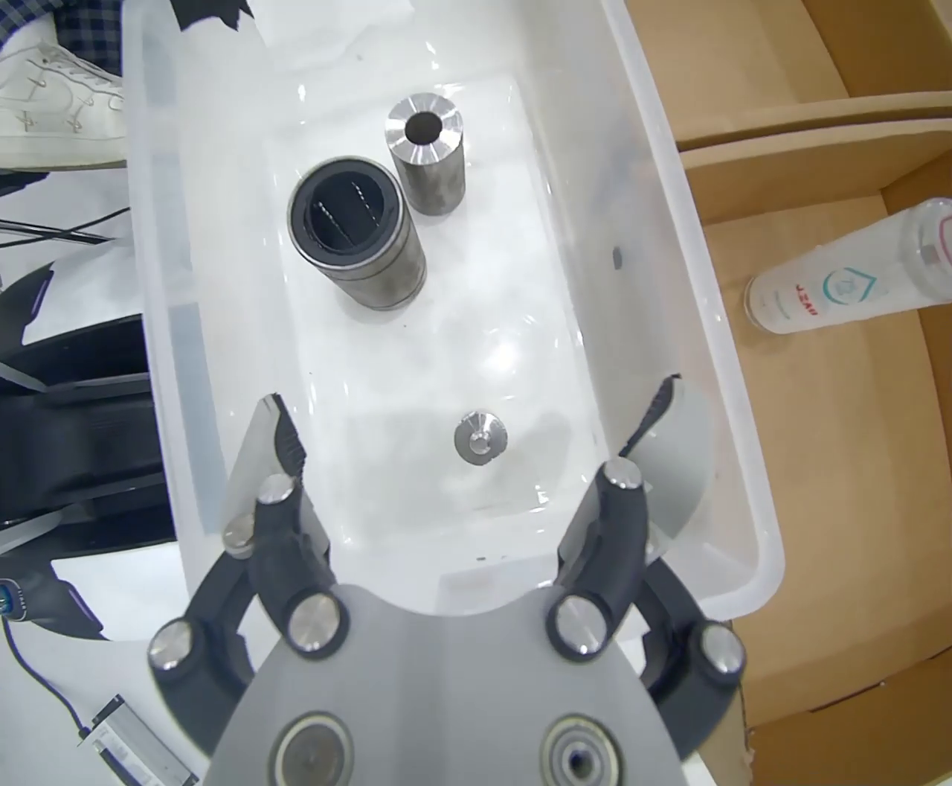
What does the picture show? A robot gripper is positioned over a translucent white plastic bin containing three metal parts, with cardboard boxes and a clear bottle to the right.
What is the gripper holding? The gripper is open and holding nothing.
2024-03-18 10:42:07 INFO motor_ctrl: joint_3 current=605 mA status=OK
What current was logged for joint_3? 605 mA
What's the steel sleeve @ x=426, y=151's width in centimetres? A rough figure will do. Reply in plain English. The real-world width of the steel sleeve @ x=426, y=151 is close to 3 centimetres.
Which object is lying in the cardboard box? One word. Bottle
